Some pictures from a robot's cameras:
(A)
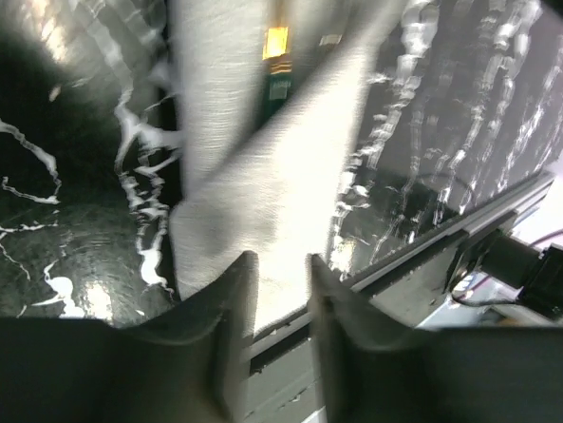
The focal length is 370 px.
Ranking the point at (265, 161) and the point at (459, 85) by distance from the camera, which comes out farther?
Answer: the point at (459, 85)
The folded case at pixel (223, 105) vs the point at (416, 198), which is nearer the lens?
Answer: the folded case at pixel (223, 105)
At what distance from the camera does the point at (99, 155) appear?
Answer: 12.0cm
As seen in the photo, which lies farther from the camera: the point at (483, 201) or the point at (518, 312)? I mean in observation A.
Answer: the point at (518, 312)
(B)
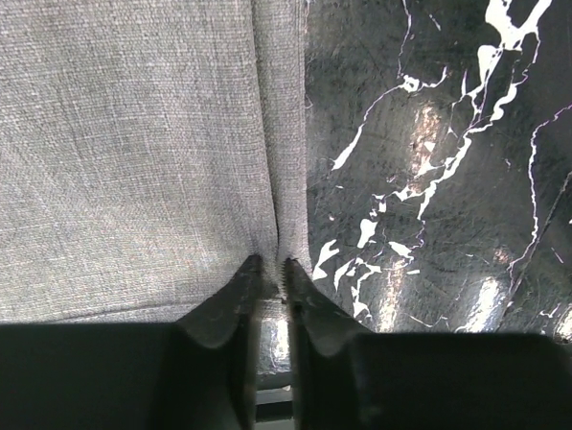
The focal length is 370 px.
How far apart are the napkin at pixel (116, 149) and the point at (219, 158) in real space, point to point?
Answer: 3.3cm
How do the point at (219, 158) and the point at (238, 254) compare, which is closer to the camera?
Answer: the point at (219, 158)
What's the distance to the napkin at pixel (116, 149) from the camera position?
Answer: 12.0cm
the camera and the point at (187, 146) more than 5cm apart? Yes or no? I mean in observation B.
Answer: yes
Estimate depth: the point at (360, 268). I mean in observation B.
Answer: 16.7cm
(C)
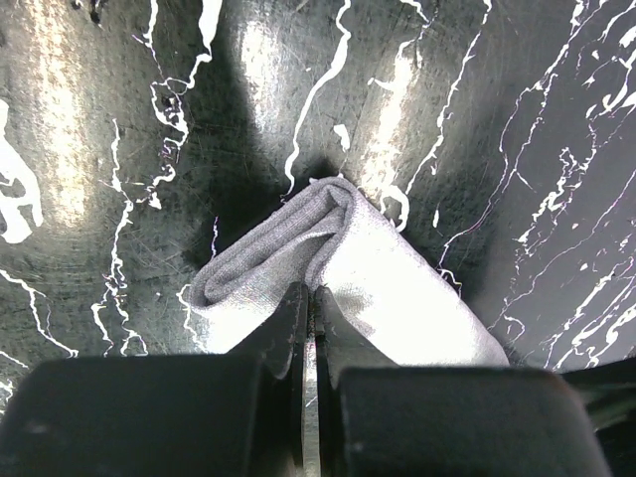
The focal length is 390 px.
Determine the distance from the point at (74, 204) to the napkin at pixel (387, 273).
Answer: 12.0cm
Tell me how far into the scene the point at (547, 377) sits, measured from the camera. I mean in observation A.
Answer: 3.1cm
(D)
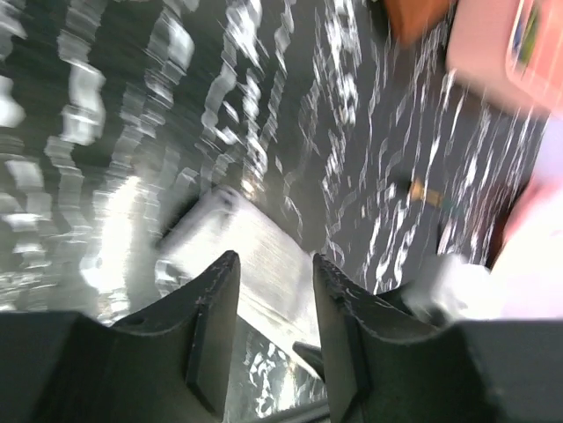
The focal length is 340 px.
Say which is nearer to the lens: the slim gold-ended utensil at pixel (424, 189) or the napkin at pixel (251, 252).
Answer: the napkin
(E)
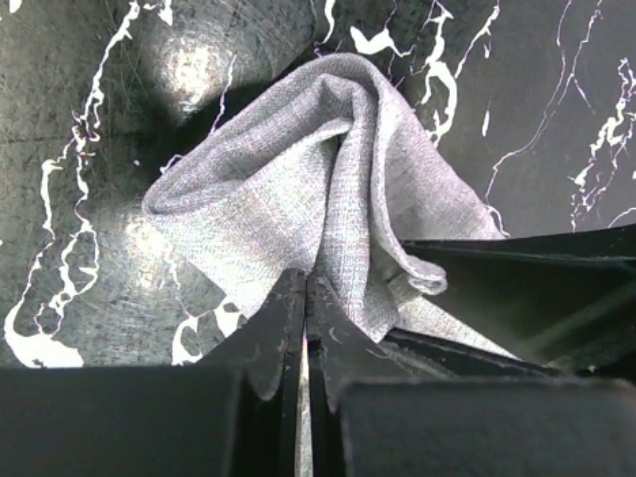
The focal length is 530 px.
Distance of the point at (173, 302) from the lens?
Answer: 18.9cm
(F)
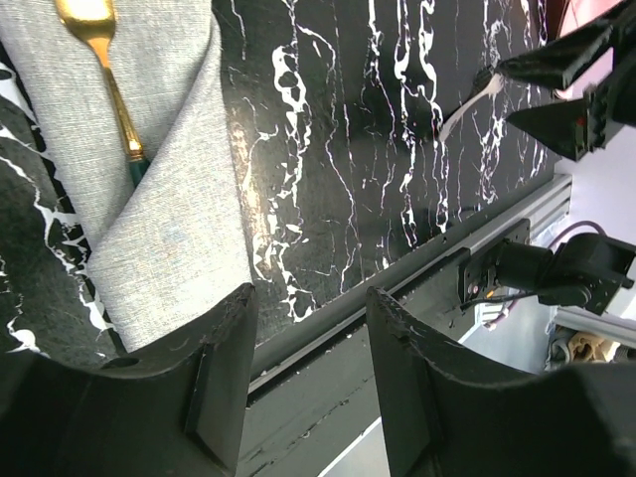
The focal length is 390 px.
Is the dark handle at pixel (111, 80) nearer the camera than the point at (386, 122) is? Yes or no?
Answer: yes
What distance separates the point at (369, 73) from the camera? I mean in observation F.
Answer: 31.9cm
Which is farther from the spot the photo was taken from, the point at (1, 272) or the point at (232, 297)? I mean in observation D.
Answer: the point at (1, 272)
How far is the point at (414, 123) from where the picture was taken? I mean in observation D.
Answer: 44.3cm
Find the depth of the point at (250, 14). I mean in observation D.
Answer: 28.3cm
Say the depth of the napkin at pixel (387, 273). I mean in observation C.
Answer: 16.3cm
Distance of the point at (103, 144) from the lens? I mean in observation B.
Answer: 11.8cm
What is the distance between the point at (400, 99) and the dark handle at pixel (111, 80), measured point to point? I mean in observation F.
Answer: 24.7cm
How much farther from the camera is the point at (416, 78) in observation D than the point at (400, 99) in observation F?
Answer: 7.5cm
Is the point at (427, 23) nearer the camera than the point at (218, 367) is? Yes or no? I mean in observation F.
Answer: no
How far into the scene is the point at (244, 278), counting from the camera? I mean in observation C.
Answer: 14.7cm
